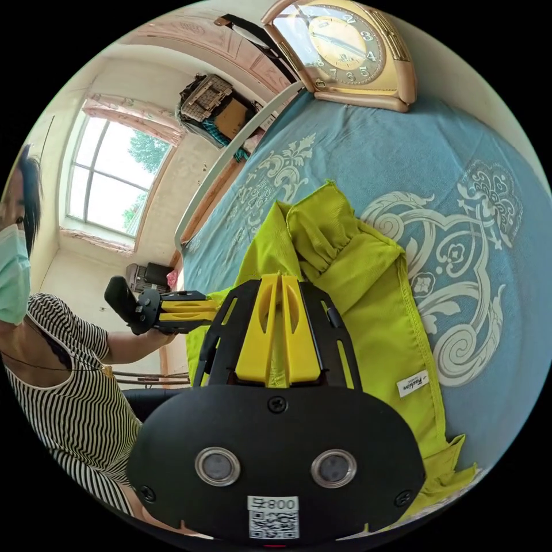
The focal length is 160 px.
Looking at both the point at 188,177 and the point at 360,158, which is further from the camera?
the point at 188,177

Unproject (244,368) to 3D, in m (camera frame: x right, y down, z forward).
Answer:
(-0.013, 0.037, 0.060)

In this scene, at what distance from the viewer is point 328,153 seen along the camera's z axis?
0.837 ft

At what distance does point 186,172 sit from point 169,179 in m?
0.337

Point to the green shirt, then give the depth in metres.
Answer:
(368, 310), 0.171 metres

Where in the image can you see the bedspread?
[460,173]

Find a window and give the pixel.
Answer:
(109, 178)

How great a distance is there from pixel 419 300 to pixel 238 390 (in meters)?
0.192

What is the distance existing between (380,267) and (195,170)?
3.172 metres

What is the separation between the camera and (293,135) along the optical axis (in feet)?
1.136

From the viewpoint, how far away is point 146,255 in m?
3.129

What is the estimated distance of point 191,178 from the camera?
7.583ft

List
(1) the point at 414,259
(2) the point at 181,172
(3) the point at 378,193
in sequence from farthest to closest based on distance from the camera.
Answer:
(2) the point at 181,172 → (3) the point at 378,193 → (1) the point at 414,259

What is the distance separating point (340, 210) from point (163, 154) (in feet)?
10.765

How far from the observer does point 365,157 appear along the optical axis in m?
0.202

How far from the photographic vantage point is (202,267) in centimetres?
52.4

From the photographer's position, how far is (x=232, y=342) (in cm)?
7.0

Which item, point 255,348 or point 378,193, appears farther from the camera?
point 378,193

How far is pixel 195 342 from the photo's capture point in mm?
439

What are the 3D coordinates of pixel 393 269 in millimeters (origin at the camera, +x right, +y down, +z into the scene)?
(137, -11, 157)

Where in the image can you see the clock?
[344,52]
